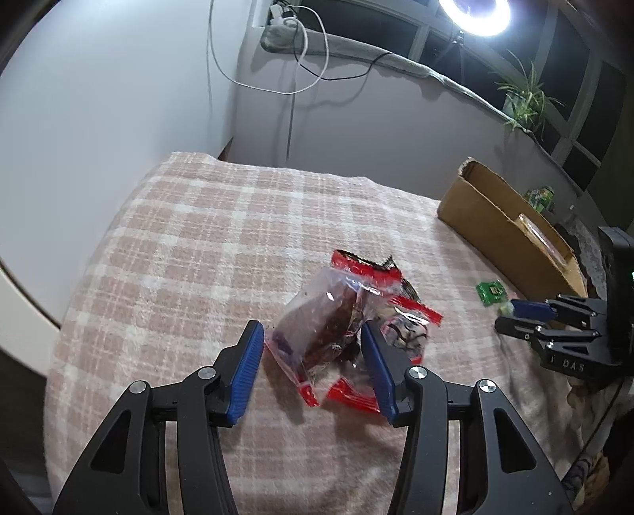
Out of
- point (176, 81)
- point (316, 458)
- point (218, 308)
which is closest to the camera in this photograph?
point (316, 458)

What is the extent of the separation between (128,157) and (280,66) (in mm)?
473

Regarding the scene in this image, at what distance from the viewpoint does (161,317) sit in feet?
0.413

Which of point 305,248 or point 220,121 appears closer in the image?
point 305,248

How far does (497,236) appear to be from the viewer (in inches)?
8.48

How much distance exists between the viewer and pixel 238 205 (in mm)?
202

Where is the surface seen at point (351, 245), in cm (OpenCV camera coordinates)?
(3.2, -1.5, 20.0)

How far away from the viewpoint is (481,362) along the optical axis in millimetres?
151

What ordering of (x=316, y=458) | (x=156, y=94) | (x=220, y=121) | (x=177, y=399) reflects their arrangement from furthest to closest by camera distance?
(x=220, y=121) → (x=156, y=94) → (x=316, y=458) → (x=177, y=399)

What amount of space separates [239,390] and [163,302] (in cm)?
9.3

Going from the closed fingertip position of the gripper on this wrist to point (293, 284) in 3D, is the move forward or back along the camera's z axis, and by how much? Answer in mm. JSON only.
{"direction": "forward", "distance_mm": 34}

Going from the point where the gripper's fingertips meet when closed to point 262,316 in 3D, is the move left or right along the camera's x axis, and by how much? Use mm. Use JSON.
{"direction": "left", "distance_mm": 30}

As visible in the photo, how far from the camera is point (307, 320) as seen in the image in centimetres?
10.7

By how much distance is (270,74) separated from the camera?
1.501ft

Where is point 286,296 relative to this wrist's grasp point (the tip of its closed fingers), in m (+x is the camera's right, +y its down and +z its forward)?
(-0.017, -0.013, 0.027)

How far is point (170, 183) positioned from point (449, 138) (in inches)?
28.45

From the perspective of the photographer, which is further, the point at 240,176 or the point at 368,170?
the point at 368,170

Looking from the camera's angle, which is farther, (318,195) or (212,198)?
(318,195)

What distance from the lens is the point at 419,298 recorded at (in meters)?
0.180

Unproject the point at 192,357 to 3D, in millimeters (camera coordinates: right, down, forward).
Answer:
(-67, 53, 117)

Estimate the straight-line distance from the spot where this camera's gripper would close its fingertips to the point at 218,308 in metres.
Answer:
0.059

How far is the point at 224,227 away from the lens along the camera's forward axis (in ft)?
0.600

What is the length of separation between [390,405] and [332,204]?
0.196 m

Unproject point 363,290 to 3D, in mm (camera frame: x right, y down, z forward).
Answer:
(23, 12, 107)

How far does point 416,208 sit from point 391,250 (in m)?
0.097

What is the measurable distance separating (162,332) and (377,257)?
0.169 metres

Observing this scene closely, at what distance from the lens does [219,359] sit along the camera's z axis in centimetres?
8.3
